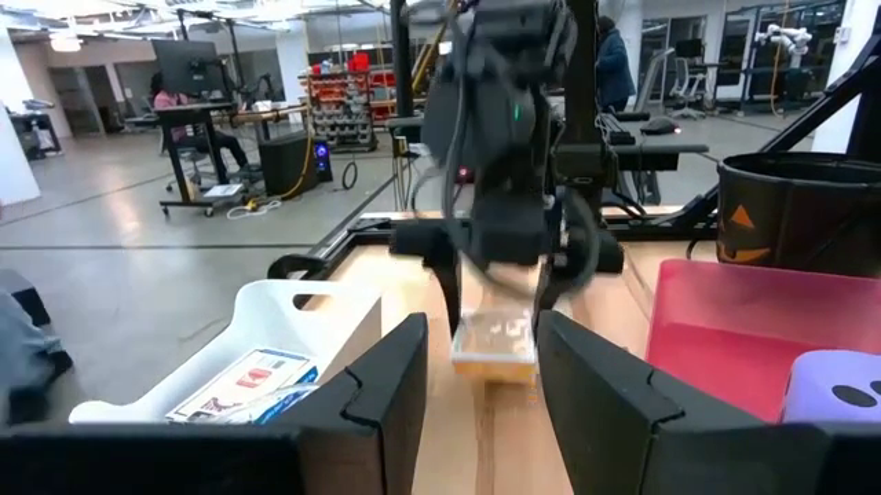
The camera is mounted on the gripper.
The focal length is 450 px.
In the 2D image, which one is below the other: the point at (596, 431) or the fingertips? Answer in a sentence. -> In the 2D image, the point at (596, 431) is below the fingertips.
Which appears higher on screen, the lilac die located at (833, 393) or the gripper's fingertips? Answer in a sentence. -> The gripper's fingertips are higher in the picture.
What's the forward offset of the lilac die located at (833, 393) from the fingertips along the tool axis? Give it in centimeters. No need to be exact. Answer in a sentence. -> The along-axis distance from the fingertips to the lilac die located at (833, 393) works out to 10 cm.
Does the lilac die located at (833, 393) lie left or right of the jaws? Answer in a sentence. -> In the photo, the lilac die located at (833, 393) is found to the right of the gripper.
